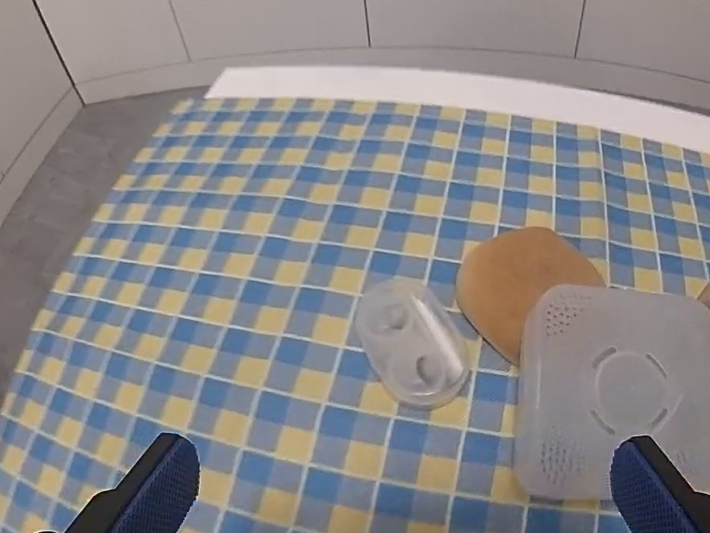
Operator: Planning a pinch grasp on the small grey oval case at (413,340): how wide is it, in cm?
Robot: 4
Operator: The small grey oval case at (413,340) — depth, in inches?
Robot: 8
